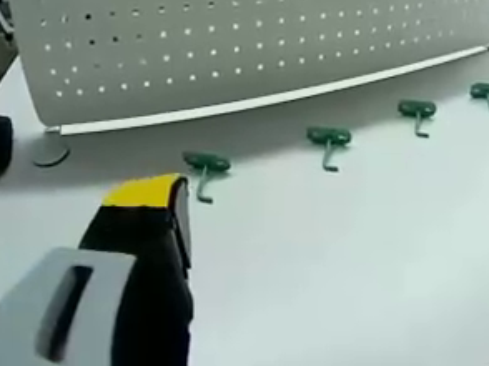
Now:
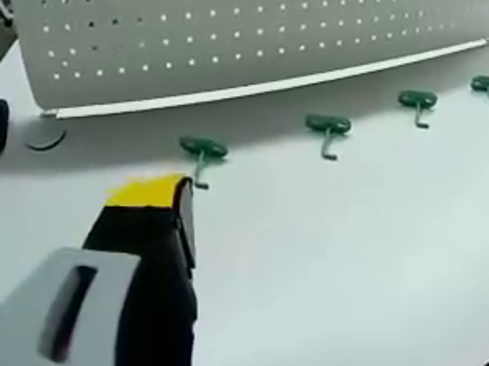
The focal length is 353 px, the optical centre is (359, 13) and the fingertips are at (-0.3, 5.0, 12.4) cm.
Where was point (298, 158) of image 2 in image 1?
[300, 171]
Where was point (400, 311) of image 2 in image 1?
[400, 319]
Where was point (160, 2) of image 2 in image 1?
[159, 19]
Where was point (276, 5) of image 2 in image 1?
[275, 19]
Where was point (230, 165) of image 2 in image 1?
[233, 179]
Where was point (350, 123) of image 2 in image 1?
[350, 135]
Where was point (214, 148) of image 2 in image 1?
[217, 162]
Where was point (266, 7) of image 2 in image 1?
[265, 21]
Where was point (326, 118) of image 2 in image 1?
[327, 130]
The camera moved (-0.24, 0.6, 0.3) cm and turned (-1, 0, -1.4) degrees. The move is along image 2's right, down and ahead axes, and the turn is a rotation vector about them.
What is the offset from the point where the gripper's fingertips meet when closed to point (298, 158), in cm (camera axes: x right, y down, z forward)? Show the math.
Same point in image 1: (300, 171)
Lens distortion: too large to triangulate
Depth ≈ 29.5 cm
Right of the camera ≈ -5.5 cm
Down from the camera ≈ 13.1 cm
From the fingertips = (right, down, depth) - fingertips = (-5.5, 13.1, 29.5) - (-0.3, 5.0, 12.4) = (-5.2, 8.1, 17.1) cm
Between the fingers? no
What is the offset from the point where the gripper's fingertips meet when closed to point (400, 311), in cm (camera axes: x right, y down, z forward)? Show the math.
Same point in image 1: (400, 319)
Lens distortion: too large to triangulate
Depth ≈ 15.8 cm
Right of the camera ≈ 2.5 cm
Down from the camera ≈ 18.4 cm
From the fingertips = (right, down, depth) - fingertips = (2.5, 18.4, 15.8) - (-0.3, 5.0, 12.4) = (2.8, 13.4, 3.4) cm
Between the fingers? no
